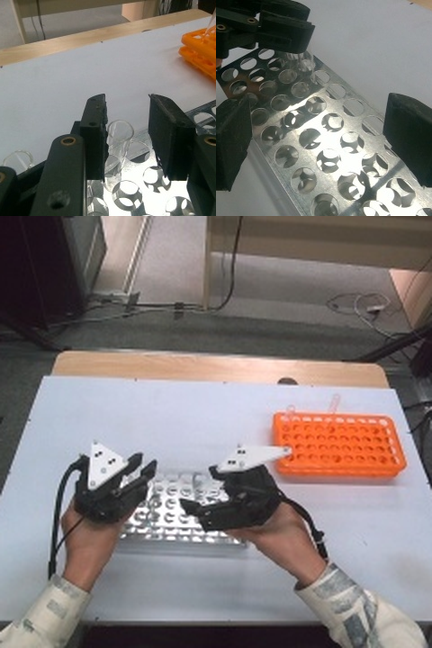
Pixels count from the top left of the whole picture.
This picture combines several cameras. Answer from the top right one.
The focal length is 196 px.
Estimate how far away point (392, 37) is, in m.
0.322
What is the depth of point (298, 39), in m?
0.148
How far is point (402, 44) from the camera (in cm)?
31.0
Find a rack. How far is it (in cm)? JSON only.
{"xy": [311, 135], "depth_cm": 16.0}
